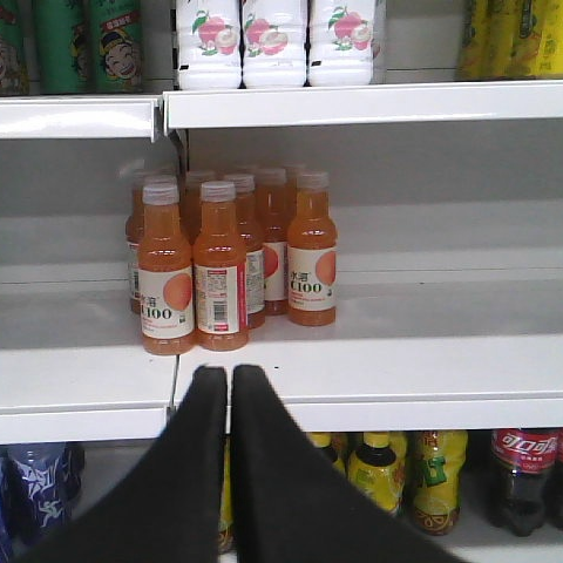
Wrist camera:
| width of the orange juice bottles at (228, 265) | 6 cm |
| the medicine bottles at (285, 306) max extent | not in frame |
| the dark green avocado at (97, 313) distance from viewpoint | not in view |
